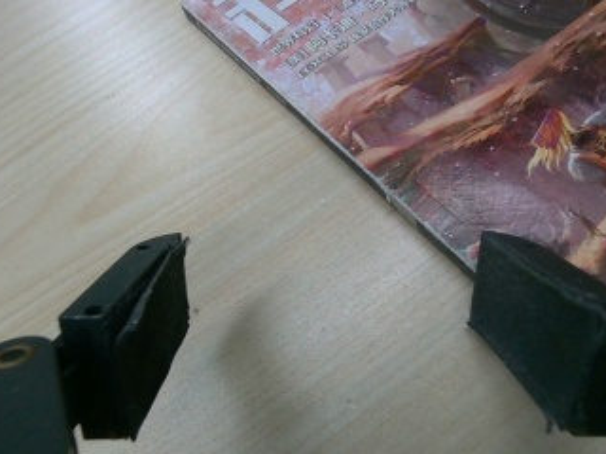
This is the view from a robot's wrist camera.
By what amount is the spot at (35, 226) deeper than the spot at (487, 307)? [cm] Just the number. 6.2
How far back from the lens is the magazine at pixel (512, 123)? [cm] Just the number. 12.1
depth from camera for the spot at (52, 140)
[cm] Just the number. 16.8
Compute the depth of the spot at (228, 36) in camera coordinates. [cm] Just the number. 17.0
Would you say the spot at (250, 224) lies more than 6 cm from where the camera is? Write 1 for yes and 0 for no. 1
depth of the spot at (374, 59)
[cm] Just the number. 14.3
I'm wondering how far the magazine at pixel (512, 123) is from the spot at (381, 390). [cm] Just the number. 8.5
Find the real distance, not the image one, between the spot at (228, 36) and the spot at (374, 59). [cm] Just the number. 6.5
